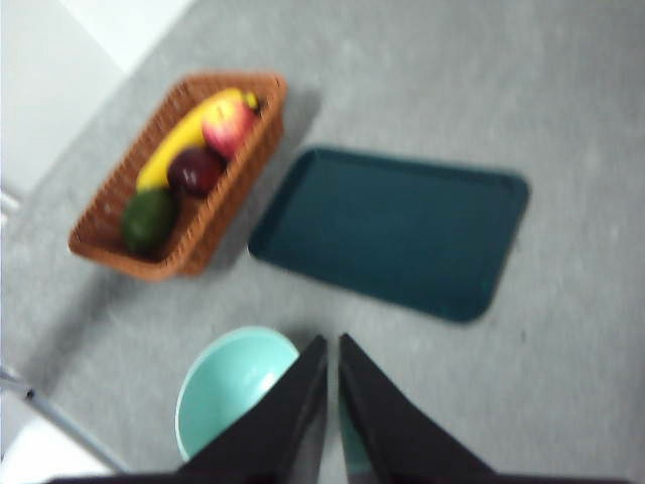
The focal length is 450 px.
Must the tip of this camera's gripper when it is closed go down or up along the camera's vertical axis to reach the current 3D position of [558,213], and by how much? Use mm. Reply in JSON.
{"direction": "up", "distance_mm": 54}

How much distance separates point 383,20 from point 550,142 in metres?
0.320

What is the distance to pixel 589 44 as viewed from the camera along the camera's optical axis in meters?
0.490

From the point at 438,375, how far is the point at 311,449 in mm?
306

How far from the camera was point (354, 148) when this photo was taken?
1.756 ft

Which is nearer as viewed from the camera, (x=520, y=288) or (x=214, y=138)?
(x=520, y=288)

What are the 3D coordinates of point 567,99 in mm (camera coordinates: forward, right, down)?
(464, 241, -144)

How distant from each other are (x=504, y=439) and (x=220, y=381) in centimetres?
24.4

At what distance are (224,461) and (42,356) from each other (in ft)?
1.930

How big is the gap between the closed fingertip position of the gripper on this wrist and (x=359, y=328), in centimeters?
30.3

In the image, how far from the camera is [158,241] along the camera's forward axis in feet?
1.788

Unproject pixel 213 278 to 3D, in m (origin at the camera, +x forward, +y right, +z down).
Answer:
(0.513, -0.133, 0.043)

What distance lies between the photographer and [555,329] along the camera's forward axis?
362mm

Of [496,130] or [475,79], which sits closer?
[496,130]

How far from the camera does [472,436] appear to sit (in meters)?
0.345

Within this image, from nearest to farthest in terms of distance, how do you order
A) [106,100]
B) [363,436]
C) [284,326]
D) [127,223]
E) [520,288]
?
[363,436]
[520,288]
[284,326]
[127,223]
[106,100]

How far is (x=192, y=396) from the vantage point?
0.397 metres

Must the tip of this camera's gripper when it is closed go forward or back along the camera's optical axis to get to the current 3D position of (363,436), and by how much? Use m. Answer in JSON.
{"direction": "back", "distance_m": 0.041}

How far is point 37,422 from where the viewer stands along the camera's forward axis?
497 mm

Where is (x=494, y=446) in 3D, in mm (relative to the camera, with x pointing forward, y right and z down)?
(337, 121, 152)

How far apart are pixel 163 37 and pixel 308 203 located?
0.555 m

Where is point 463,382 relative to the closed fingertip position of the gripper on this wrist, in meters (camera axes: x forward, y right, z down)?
(0.242, 0.105, 0.084)

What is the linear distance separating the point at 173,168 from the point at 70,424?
29.8cm

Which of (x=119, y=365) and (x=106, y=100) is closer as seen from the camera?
(x=119, y=365)

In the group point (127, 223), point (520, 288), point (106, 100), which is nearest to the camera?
point (520, 288)

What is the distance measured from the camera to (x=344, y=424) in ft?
0.357

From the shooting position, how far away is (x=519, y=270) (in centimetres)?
39.4
